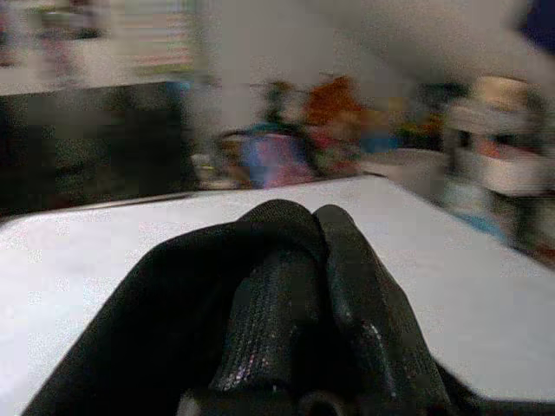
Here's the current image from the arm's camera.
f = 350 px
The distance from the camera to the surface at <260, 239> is 67 millimeters.
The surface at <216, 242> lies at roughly 67 millimeters from the camera.
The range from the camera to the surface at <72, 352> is 64 millimeters.
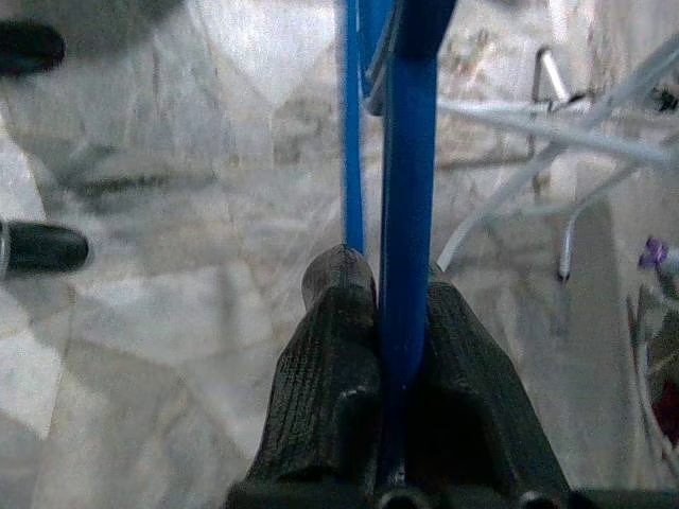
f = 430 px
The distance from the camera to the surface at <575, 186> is 1106 millimeters.
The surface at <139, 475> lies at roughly 658 millimeters from the camera.
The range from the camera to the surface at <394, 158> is 63 millimeters.
